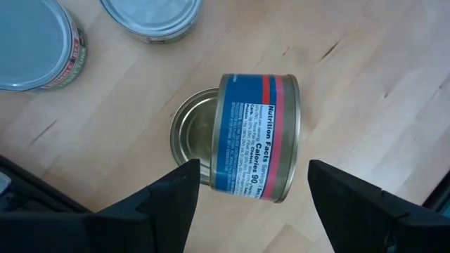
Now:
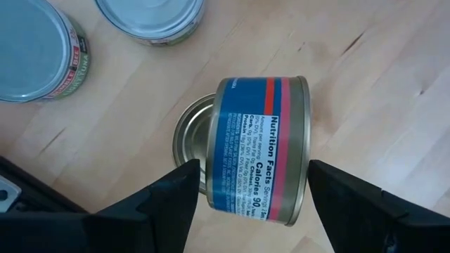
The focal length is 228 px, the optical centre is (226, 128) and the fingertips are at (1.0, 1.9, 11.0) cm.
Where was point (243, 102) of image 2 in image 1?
[244, 93]
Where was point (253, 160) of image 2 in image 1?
[253, 141]
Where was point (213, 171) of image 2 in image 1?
[218, 151]
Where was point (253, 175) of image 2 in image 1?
[253, 154]
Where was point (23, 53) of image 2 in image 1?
[23, 43]
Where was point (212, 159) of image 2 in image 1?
[218, 139]
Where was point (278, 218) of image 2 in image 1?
[270, 196]
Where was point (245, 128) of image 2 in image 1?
[247, 114]
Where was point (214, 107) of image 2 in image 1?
[218, 98]
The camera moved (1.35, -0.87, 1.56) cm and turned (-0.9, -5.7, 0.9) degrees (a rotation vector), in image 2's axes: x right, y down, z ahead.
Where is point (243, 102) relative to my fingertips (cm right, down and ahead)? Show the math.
Same point in image 1: (244, 93)
Lens distortion: small
Corrected for the turn = (244, 93) rotated by (0.9, 5.7, -0.9) degrees = (267, 88)
Disparity in x = 267 - 243 = 24 px
Pixels from centre = 267 - 226 = 41 px
Depth = (focal length × move right - pixels from centre × move ahead) / disparity = (228 × 1.35 - 41 × 1.56) / 24 = (307.8 - 63.96) / 24 = 243.84 / 24 = 10.2 cm
Right of the camera = (x - centre x) × depth / focal length = (243 - 226) × 10.2 / 228 = 0.8 cm
Down from the camera = (y - centre y) × depth / focal length = (102 - 128) × 10.2 / 228 = -1.2 cm
From the fingertips = (right, down, depth) - fingertips = (0.8, -1.2, 10.2) - (1.0, 1.9, 11.0) = (-0.2, -3.1, -0.8) cm
Between the fingers? no
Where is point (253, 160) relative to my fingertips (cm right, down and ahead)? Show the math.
Same point in image 1: (253, 141)
Lens distortion: small
Corrected for the turn = (253, 141) rotated by (0.9, 5.7, -0.9) degrees = (276, 137)
Disparity in x = 276 - 253 = 23 px
Pixels from centre = 276 - 226 = 50 px
Depth = (focal length × move right - pixels from centre × move ahead) / disparity = (228 × 1.35 - 50 × 1.56) / 23 = (307.8 - 78) / 23 = 229.8 / 23 = 10.0 cm
Right of the camera = (x - centre x) × depth / focal length = (253 - 226) × 10.0 / 228 = 1.2 cm
Down from the camera = (y - centre y) × depth / focal length = (160 - 128) × 10.0 / 228 = 1.4 cm
From the fingertips = (right, down, depth) - fingertips = (1.2, 1.4, 10.0) - (1.0, 1.9, 11.0) = (0.2, -0.5, -1.0) cm
Between the fingers? yes
